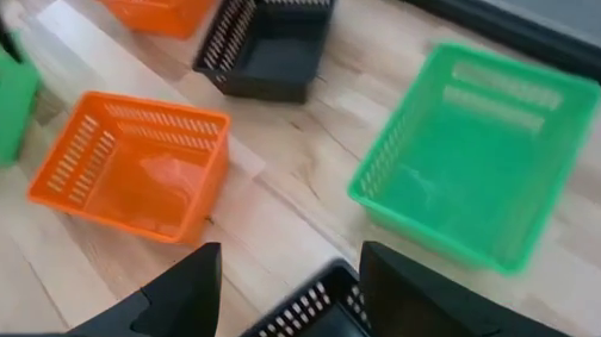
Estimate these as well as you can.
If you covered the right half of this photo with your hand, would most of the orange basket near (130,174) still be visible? Yes.
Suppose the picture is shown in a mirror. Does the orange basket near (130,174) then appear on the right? Yes.
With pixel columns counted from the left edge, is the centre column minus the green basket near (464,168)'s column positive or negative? Negative.
